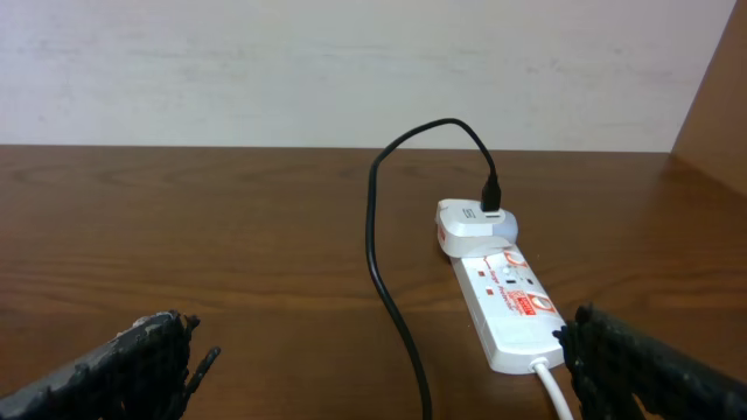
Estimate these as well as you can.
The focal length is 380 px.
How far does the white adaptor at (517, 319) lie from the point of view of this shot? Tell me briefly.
Maybe 0.284 m.
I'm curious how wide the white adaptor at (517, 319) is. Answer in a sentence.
My estimate is 0.063 m.
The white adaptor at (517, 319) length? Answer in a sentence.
I make the white adaptor at (517, 319) about 0.150 m.
